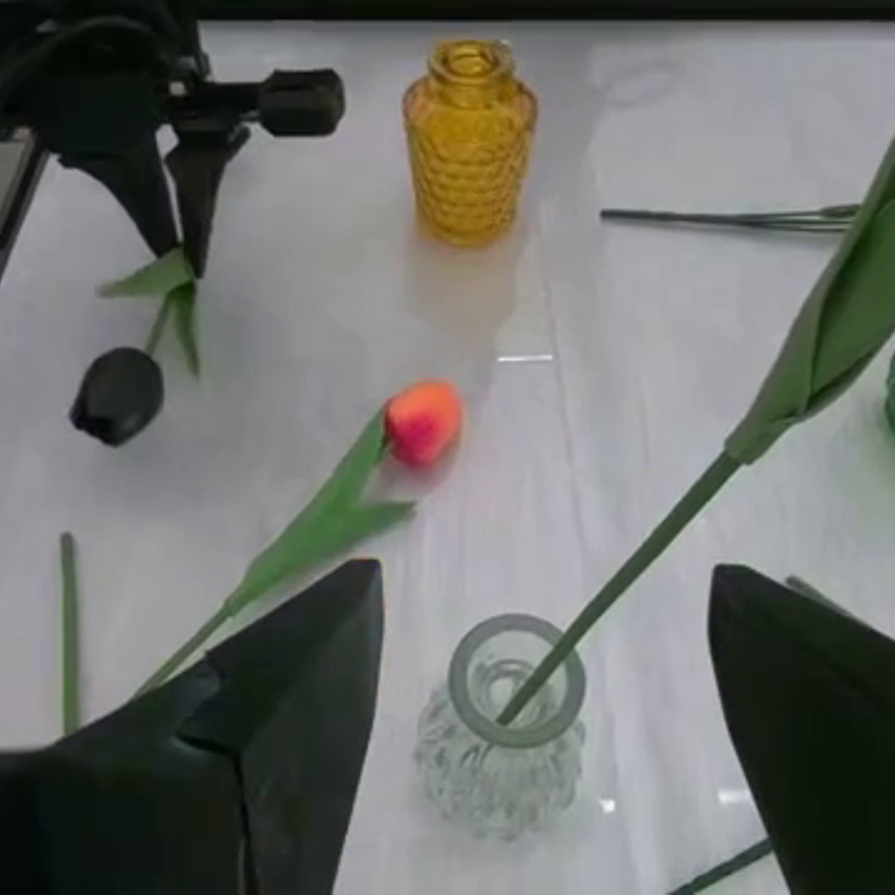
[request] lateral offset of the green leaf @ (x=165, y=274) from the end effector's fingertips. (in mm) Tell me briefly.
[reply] Roughly 167 millimetres left for the green leaf @ (x=165, y=274).
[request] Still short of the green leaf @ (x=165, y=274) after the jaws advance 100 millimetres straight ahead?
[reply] yes
